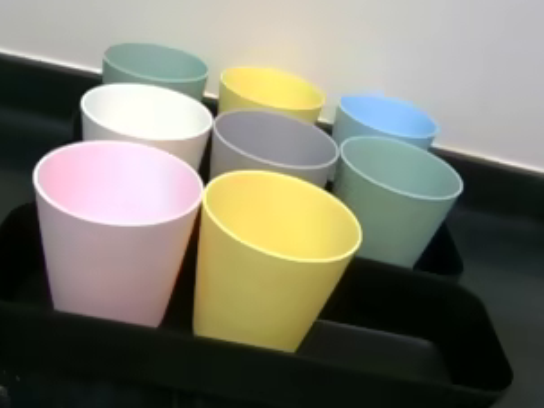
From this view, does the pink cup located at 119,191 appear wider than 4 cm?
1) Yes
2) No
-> 1
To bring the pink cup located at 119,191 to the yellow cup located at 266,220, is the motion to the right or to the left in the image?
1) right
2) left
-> 1
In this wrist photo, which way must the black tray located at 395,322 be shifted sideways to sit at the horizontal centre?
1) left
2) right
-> 1
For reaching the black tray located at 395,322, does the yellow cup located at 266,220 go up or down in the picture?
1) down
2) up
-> 1
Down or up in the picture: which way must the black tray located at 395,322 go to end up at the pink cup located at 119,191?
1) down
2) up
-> 2
